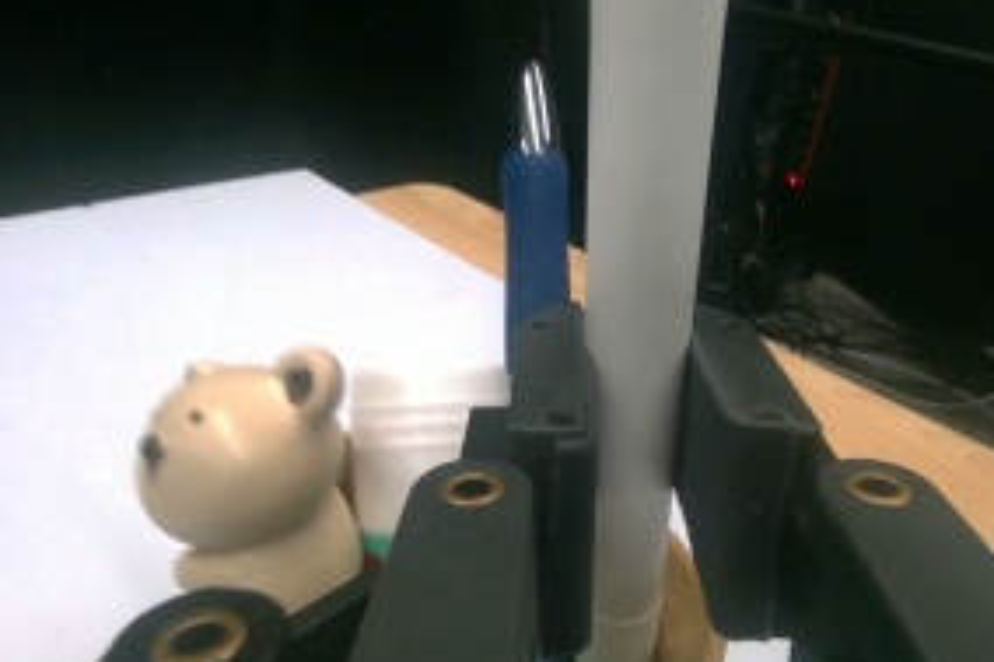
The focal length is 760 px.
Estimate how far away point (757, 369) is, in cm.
8.1
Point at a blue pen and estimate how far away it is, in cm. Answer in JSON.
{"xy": [533, 169], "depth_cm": 12.7}
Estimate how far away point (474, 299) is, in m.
0.354
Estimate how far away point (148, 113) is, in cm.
97.7
